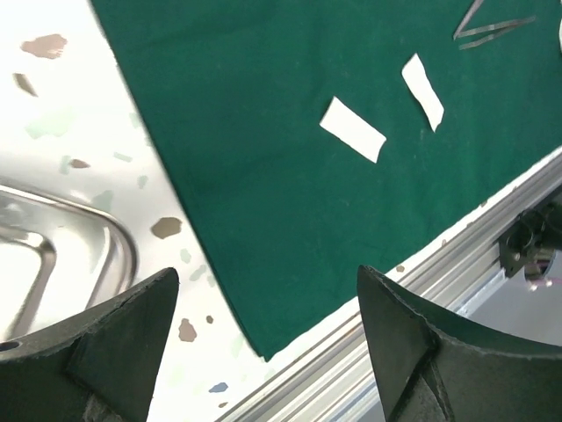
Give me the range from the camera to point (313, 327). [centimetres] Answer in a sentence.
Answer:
The distance between the lens and point (313, 327) is 30.7 cm.
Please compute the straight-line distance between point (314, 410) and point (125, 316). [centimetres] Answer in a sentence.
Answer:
Between point (314, 410) and point (125, 316), the distance is 30.2 cm.
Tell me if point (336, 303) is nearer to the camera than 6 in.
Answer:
no
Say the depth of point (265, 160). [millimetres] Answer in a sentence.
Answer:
Looking through the camera, point (265, 160) is about 245 mm away.
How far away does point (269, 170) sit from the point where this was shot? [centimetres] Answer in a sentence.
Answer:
The distance between the lens and point (269, 170) is 24.8 cm.
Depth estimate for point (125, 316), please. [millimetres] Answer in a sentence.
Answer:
The camera is separated from point (125, 316) by 96 mm.
